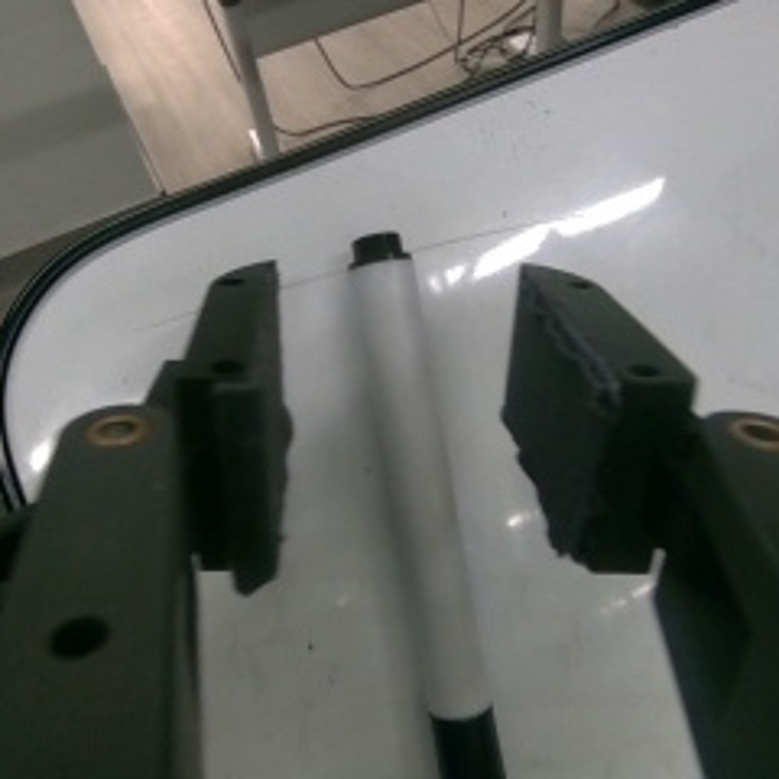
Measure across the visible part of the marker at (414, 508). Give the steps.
Physical span ≈ 1.0 cm
Edges: (392, 513), (452, 502)
Span in pixels = √((452 − 392)² + (513 − 502)²) = 61 px
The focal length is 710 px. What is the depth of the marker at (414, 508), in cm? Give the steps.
Distance = focal length × physical span / span in pixels = 710 × 1.0 / 61 = 11.6 cm
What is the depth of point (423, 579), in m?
0.12
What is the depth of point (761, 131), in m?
0.13
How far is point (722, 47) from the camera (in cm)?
13.0
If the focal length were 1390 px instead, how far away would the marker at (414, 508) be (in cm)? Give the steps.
Distance = focal length × physical span / span in pixels = 1390 × 1.0 / 61 = 22.8 cm
